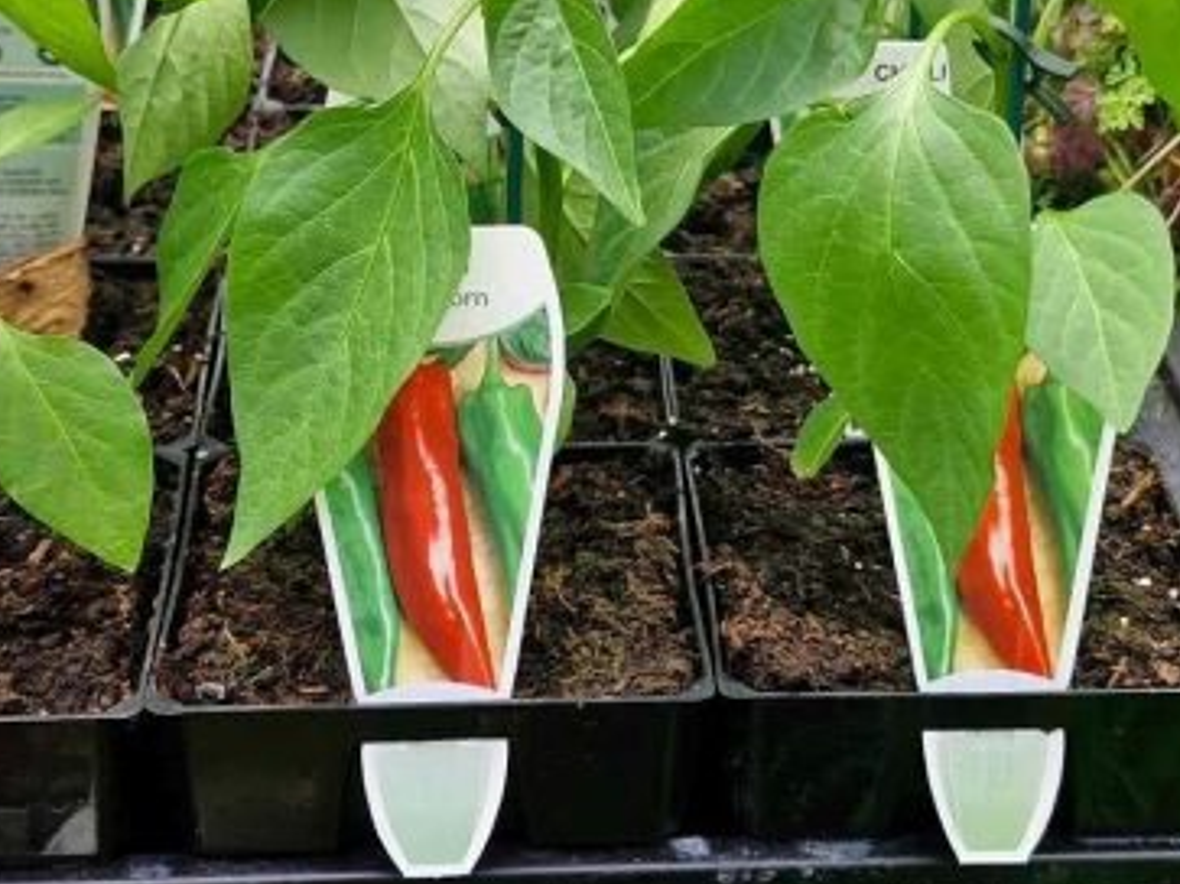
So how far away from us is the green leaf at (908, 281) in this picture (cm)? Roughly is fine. About 50 cm.
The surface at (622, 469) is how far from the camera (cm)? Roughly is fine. About 63 cm.
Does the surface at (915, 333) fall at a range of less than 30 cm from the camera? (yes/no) No.
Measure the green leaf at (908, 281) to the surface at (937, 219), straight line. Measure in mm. About 12 mm.
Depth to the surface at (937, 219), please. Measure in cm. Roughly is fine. About 50 cm.
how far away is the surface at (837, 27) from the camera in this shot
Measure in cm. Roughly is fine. About 53 cm.
